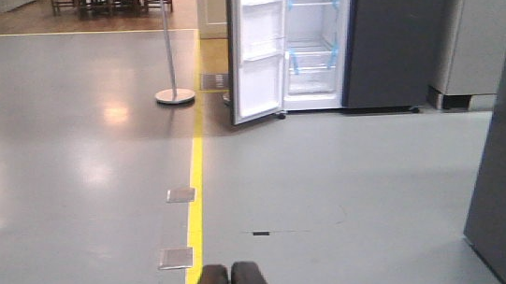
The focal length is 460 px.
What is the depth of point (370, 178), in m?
2.033
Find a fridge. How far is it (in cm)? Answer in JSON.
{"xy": [320, 41], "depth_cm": 300.9}
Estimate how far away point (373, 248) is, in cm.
159.7
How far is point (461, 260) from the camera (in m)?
1.528
